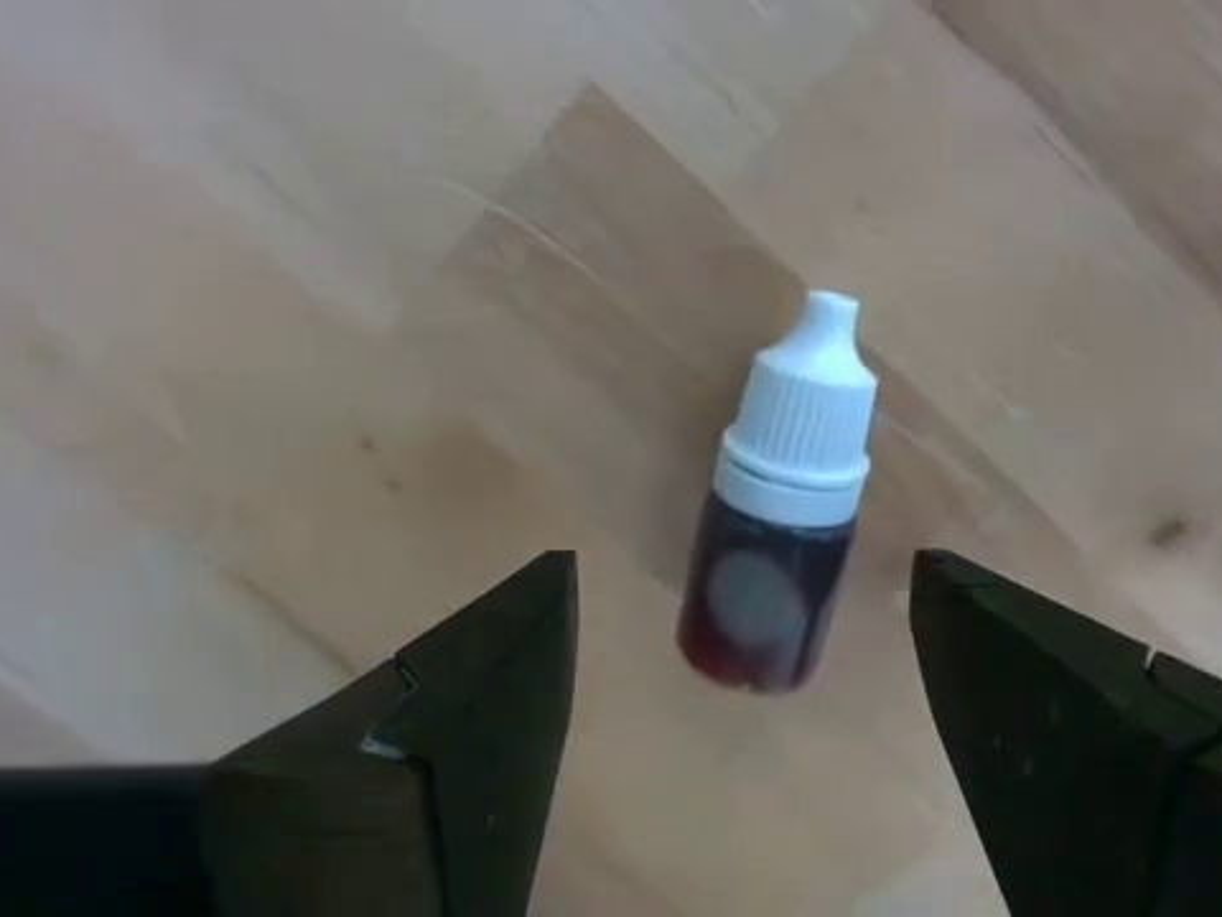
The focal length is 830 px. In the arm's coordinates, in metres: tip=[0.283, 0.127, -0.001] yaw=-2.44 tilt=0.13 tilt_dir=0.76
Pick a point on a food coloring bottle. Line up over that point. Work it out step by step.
Food coloring bottle: at (770, 546)
Going straight down, the gripper lands at: (761, 593)
Gap right in the image: about 0.001 m
Gap up in the image: about 0.012 m
Image right, in the arm's axes = (cos(yaw), sin(yaw)) = (cos(-2.44), sin(-2.44)) = (-0.764, -0.645)
Image up, in the arm's axes = (-sin(yaw), cos(yaw)) = (0.645, -0.764)
Move = gap right * image right + gap up * image up = 0.001 * (-0.764, -0.645) + 0.012 * (0.645, -0.764) = (0.007, -0.010) m
Goal = tip + move = (0.283, 0.127) + (0.007, -0.010) = (0.290, 0.117) m
Distance to move = sqrt(0.007^2 + (-0.010)^2) = 0.012 m
Lined up before the move (within 0.02 m)? 0.012 < 0.02, so yes
